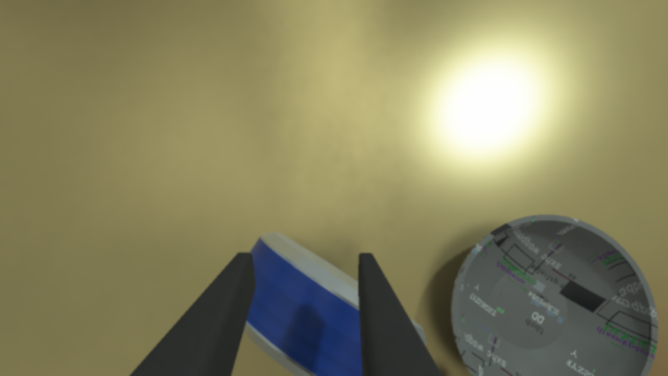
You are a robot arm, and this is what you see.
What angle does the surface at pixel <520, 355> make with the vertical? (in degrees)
61

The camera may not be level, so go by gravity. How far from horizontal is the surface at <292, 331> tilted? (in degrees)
12

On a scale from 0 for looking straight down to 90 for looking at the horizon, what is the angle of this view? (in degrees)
9

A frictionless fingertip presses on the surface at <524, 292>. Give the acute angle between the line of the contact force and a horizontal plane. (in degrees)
90

